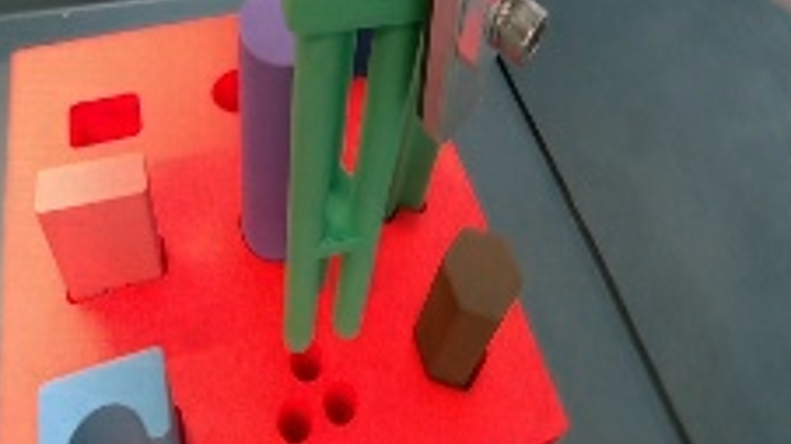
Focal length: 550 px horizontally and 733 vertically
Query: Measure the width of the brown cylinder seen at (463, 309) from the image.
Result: 3.0 centimeters
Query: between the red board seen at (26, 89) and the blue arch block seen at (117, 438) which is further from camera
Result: The red board
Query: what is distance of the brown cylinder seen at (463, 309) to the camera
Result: 21.0 centimeters
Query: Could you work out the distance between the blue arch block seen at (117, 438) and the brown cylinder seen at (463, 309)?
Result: 13.1 centimeters
